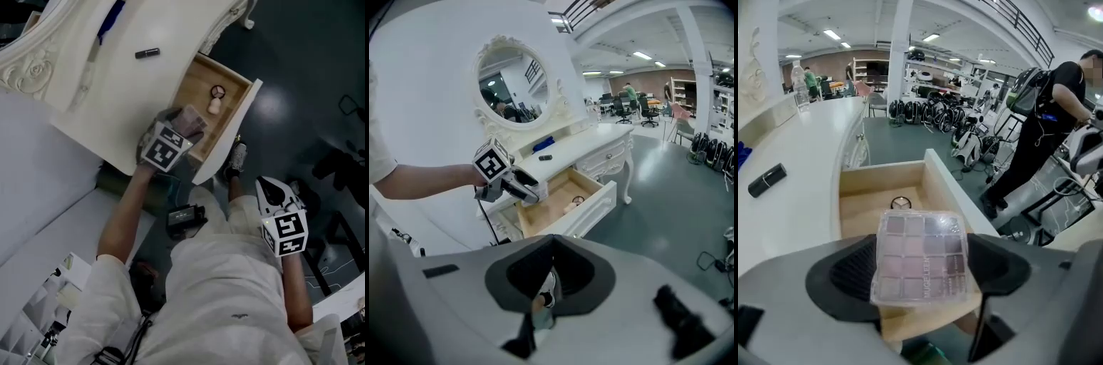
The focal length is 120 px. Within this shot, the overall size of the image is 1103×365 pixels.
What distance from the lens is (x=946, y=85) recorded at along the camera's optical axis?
2121 millimetres

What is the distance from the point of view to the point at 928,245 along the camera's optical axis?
9.2 centimetres

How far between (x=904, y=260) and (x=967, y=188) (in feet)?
4.434

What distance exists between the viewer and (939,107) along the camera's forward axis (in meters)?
2.131

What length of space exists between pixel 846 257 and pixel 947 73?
3.384m

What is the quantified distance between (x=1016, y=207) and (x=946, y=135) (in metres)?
1.685

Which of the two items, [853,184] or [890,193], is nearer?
[853,184]

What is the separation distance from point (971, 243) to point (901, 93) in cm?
262.5

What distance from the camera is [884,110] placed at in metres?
2.313

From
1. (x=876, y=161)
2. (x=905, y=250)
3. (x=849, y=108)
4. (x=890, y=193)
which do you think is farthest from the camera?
(x=876, y=161)

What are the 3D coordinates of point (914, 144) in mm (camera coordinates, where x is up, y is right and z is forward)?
(574, -94, 1705)

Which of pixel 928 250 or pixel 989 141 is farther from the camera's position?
pixel 989 141

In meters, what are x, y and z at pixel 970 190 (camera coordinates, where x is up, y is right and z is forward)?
(-0.093, 0.579, 1.305)

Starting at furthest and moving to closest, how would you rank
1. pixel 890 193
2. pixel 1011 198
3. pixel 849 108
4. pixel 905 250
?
pixel 1011 198 → pixel 849 108 → pixel 890 193 → pixel 905 250

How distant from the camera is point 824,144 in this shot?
7.66 inches

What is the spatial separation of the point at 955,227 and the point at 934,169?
0.177 m

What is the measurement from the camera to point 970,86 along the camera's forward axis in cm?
235.5

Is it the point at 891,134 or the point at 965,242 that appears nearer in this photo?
the point at 965,242

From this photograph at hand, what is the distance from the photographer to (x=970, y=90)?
239.8 centimetres

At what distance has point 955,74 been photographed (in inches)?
84.26

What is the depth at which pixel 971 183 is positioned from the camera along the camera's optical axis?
1.383 meters

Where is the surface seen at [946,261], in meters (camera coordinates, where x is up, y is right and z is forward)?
(-0.064, 0.021, 0.084)

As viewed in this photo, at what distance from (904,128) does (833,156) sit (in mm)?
2068
